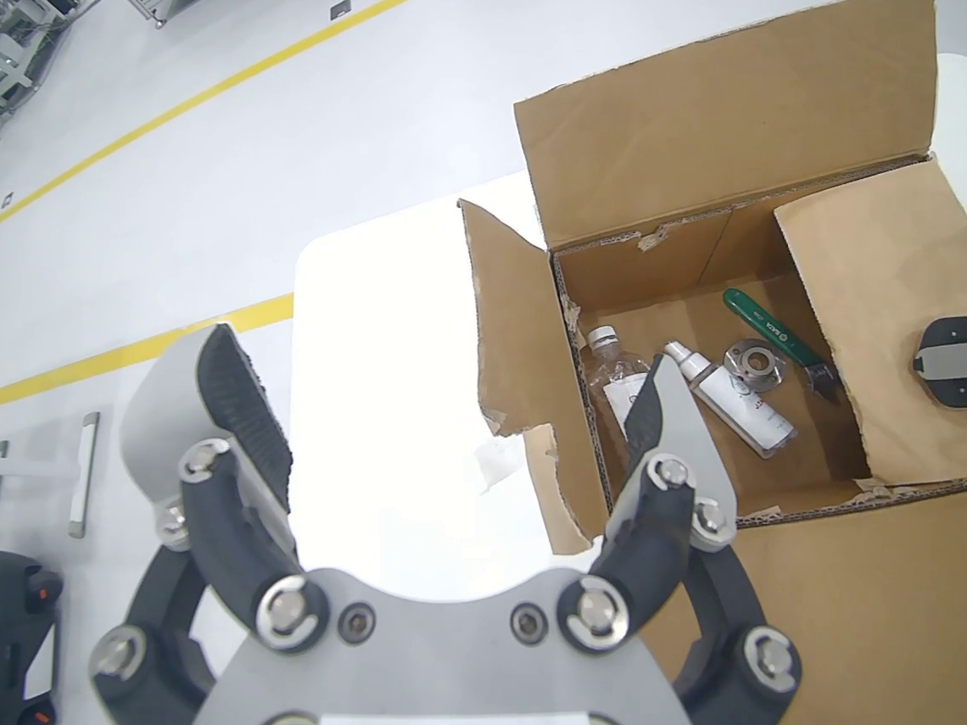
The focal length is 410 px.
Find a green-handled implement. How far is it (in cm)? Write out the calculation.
Location: (823, 376)
Edges: (731, 288), (837, 392)
Span in pixels = sqrt((837 - 731)**2 + (392 - 288)**2) = 148 px
True span ~ 14.2 cm
Depth = focal length * true span / span in pixels = 410 * 14.2 / 148 = 39.3 cm
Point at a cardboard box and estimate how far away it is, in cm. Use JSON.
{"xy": [766, 161], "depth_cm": 30.3}
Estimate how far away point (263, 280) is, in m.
1.541
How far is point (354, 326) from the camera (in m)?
0.599
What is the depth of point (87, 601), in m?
1.341
